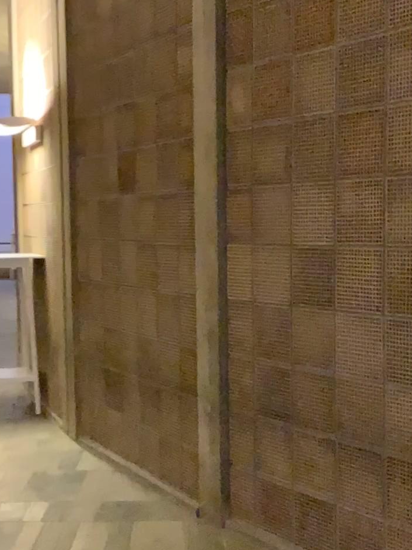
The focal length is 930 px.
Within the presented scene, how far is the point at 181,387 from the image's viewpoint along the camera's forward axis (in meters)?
4.59

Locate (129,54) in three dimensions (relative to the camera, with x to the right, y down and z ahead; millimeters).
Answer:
(-398, -1136, 4819)

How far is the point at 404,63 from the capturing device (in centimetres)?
328

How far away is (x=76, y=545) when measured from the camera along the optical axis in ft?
13.2

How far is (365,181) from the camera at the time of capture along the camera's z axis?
11.4 feet

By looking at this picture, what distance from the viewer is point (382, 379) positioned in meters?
3.44

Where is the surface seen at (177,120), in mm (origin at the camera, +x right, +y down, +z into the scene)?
(-140, -746, 4517)

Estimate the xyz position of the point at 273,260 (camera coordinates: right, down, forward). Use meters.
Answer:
(0.28, -0.06, 3.92)

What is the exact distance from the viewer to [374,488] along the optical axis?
350 centimetres

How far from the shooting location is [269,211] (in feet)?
12.9

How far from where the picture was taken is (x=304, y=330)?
12.4 feet

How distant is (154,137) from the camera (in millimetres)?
4686
